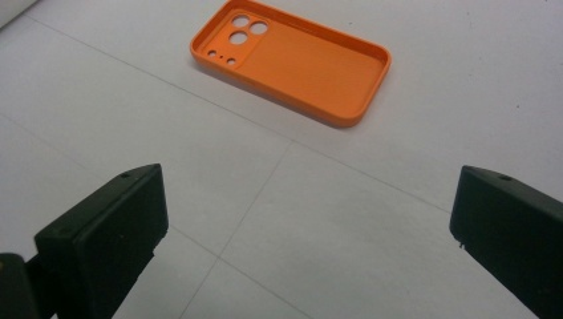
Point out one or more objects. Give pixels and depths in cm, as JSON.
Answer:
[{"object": "orange phone case", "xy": [292, 60], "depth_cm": 23.7}]

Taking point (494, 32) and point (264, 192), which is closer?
point (264, 192)

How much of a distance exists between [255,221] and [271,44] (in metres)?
0.151

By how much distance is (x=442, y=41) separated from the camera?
0.761 feet

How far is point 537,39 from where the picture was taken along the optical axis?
225 millimetres

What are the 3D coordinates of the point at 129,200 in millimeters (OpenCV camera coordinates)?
(-38, 10, 72)

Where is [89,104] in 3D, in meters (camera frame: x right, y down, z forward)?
(-0.160, -0.047, 0.240)

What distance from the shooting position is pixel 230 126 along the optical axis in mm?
216

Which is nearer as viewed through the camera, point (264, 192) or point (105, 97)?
point (264, 192)

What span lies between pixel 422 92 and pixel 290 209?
5.20 inches

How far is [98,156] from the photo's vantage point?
0.217 meters

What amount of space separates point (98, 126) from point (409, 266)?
24.5 centimetres

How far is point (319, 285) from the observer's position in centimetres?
16.5

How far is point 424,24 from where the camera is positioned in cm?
24.2

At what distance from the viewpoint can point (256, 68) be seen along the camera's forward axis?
23.7cm

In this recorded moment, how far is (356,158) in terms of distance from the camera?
196mm

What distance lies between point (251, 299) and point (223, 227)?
4.6 cm
